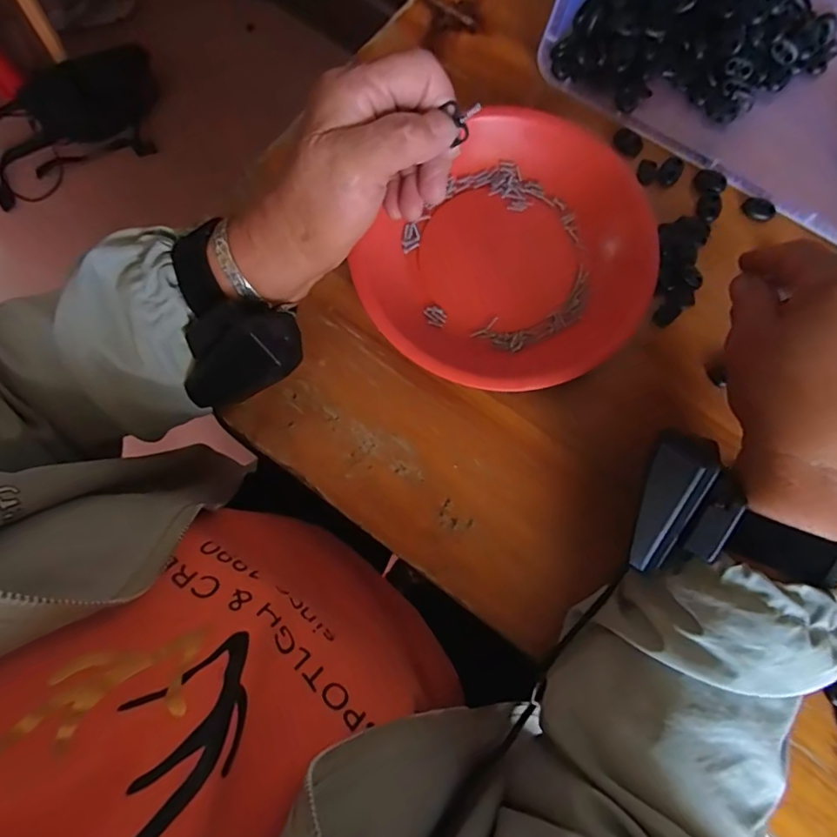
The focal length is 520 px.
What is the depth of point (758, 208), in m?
0.36
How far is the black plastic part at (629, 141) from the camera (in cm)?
37.8
